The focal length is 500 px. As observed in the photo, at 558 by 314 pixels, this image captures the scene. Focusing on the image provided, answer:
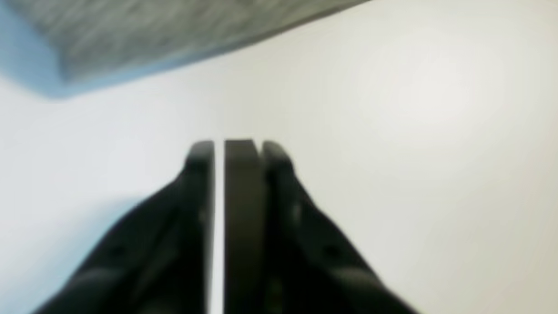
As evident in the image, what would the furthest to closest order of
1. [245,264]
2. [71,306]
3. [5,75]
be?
[5,75], [245,264], [71,306]

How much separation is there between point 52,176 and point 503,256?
129 mm

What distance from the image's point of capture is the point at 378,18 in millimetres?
148

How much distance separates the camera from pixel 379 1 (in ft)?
0.490

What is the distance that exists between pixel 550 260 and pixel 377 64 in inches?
2.96

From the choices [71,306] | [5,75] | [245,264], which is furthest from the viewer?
[5,75]

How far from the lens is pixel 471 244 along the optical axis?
14.3 cm

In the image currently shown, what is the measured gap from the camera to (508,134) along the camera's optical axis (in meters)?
0.148

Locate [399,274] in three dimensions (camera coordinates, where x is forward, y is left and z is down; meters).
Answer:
(0.140, -0.033, 0.033)

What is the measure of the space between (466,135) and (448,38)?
0.092 feet

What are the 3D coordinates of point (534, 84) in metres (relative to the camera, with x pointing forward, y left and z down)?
(0.151, -0.072, -0.020)

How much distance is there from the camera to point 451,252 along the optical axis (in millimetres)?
142

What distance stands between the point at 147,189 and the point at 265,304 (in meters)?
0.056

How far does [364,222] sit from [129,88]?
76 mm

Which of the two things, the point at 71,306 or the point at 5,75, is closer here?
the point at 71,306

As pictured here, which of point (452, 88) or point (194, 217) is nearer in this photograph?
point (194, 217)

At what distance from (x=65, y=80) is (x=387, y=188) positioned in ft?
0.312

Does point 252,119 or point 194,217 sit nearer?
point 194,217

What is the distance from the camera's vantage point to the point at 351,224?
14.0 centimetres

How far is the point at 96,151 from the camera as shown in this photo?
135 millimetres

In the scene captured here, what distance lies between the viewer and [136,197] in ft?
0.443

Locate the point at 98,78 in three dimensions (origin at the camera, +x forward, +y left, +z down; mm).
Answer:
(137, 51, -22)

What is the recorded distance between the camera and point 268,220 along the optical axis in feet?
0.317
